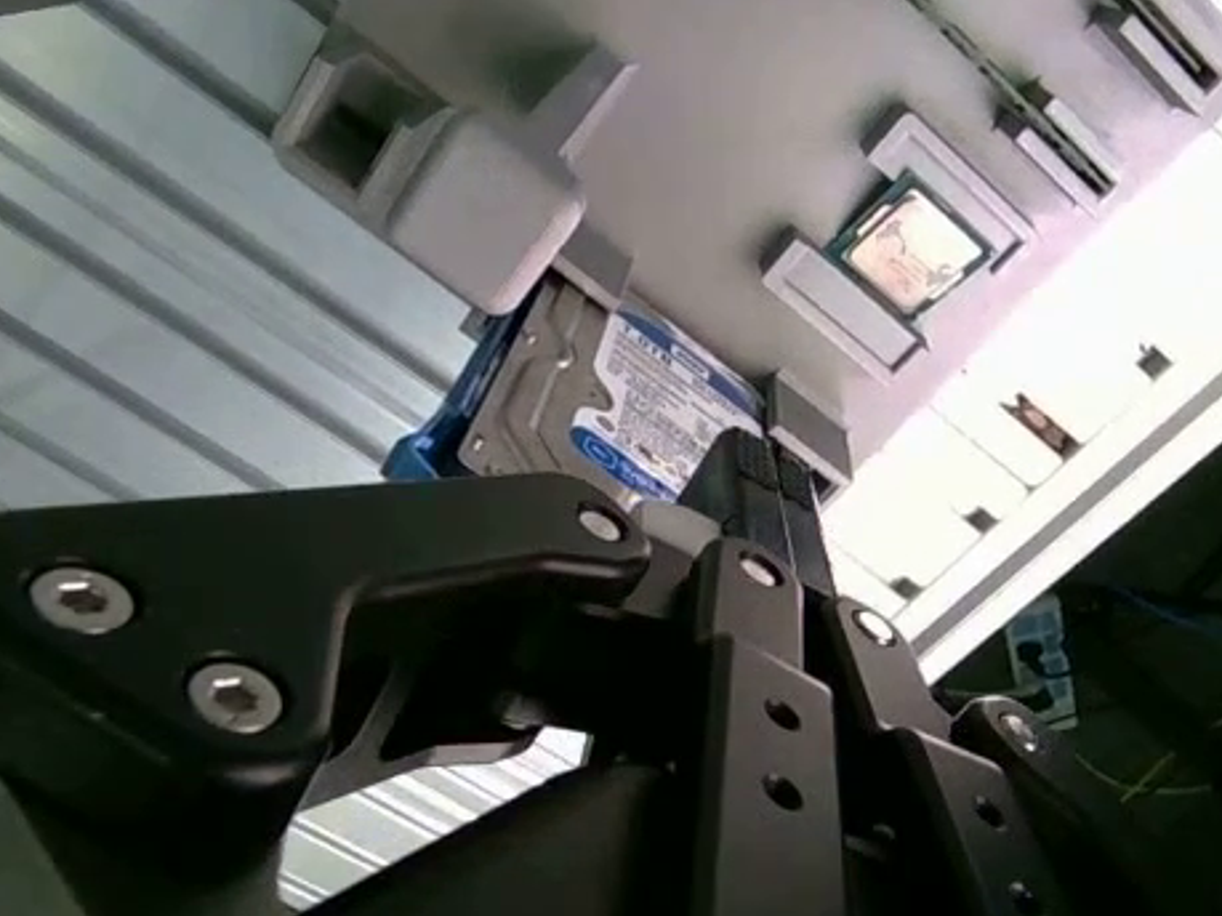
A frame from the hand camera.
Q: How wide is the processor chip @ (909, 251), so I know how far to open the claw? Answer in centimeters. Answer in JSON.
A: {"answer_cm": 3.4}
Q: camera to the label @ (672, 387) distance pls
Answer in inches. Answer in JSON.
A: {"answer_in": 12.1}
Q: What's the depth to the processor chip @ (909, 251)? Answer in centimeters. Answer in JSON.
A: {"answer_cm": 32.5}
